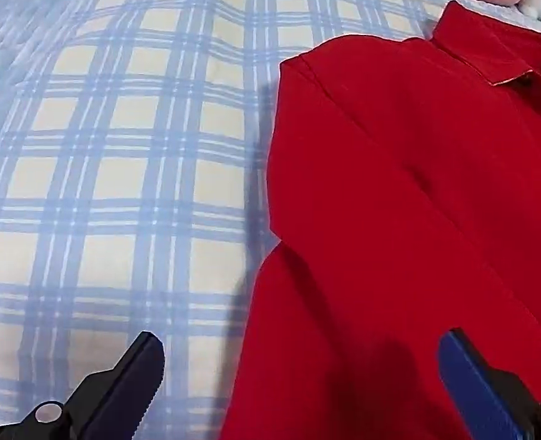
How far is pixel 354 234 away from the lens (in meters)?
0.159

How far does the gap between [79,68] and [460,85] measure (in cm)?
26.5

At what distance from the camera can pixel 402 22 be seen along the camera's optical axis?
0.324 meters

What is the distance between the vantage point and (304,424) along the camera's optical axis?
0.120m

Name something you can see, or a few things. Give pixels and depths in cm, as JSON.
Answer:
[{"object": "plaid bed", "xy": [107, 176], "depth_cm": 19.5}, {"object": "red jacket", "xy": [513, 239], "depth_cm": 17.7}]

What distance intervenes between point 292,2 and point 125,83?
0.564 feet

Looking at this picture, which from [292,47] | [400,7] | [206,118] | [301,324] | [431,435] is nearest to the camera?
[431,435]

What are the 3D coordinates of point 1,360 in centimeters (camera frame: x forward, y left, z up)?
(13.7, 12.5, -6.3)

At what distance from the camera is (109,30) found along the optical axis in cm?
26.1

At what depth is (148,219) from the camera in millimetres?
185

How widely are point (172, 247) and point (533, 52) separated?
0.406 m

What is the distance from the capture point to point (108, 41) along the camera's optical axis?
253 millimetres

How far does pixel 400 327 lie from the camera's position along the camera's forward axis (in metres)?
0.130

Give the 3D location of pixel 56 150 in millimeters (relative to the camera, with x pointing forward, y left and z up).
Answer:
(199, 126, 41)

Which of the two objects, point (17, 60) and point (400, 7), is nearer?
point (17, 60)

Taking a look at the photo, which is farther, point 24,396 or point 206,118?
point 206,118

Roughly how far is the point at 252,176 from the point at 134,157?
0.067 meters

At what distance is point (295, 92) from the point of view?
0.696 ft
